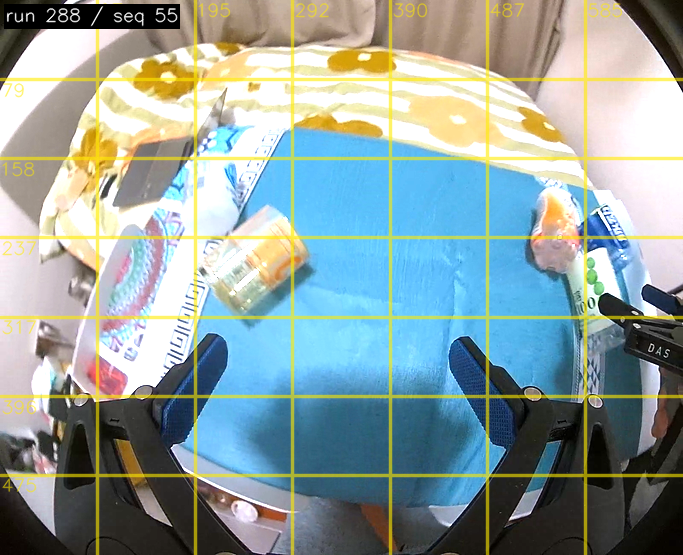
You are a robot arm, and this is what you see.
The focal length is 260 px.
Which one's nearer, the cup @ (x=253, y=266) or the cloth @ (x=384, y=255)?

cup

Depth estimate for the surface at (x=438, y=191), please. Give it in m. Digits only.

0.281

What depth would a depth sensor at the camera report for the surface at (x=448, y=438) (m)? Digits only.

0.169

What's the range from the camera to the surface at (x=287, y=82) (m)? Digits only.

0.751

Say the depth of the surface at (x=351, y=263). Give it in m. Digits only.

0.243

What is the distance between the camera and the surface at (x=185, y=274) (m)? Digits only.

0.240

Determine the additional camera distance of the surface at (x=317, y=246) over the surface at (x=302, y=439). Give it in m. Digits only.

0.078

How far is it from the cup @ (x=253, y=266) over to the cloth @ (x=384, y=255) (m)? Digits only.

0.121

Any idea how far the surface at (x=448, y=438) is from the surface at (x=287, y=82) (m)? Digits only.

1.004

